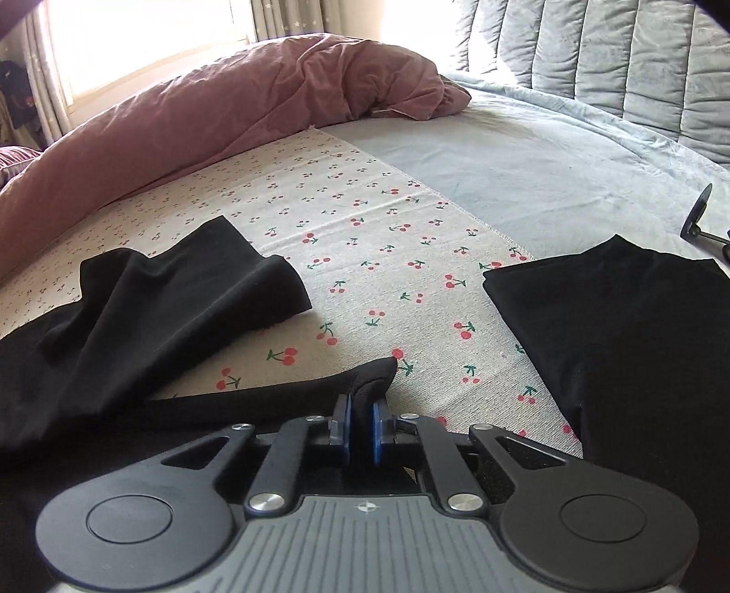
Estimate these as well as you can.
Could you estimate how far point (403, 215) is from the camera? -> Approximately 29.1 cm.
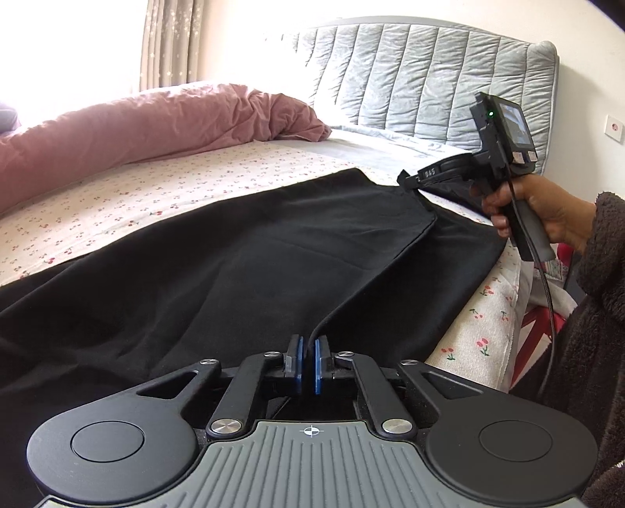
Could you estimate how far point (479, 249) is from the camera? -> Approximately 30.6 cm.
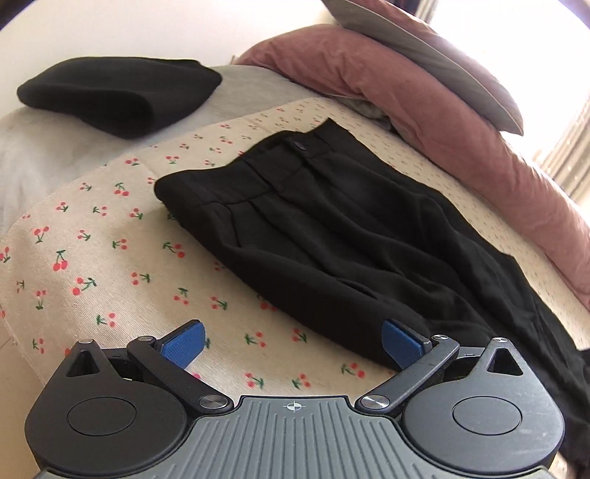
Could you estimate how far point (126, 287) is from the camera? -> Approximately 15.0 cm.
